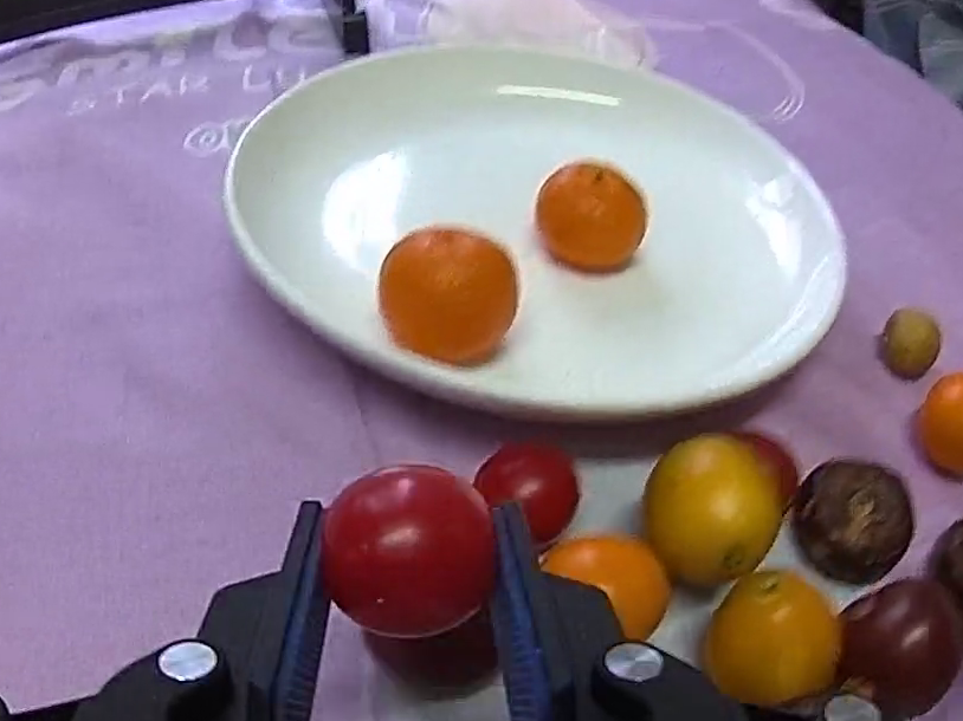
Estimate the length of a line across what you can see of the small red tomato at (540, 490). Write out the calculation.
Physical size ≈ 2.9 cm
Edge pixels: (495, 452), (573, 518)
Apparent size = sqrt((573 - 495)^2 + (518 - 452)^2) = 102 px
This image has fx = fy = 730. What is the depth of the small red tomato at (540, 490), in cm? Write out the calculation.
Depth = focal length * physical size / apparent size = 730 * 2.9 / 102 = 20.8 cm
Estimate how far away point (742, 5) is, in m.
0.51
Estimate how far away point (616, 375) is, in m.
0.24
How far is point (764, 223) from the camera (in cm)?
30.1
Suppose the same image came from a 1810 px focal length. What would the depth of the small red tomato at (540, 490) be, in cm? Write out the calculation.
Depth = focal length * physical size / apparent size = 1810 * 2.9 / 102 = 51.5 cm
